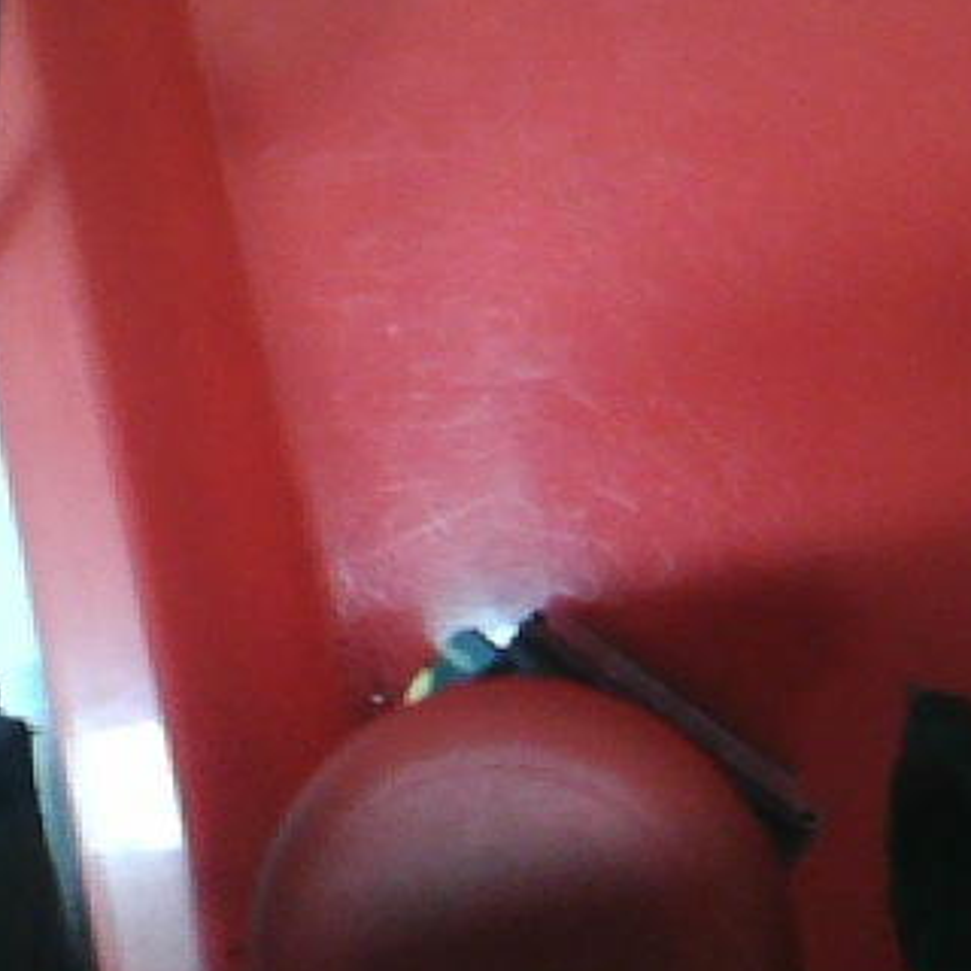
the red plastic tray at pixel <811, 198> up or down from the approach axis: up
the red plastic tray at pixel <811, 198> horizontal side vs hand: right
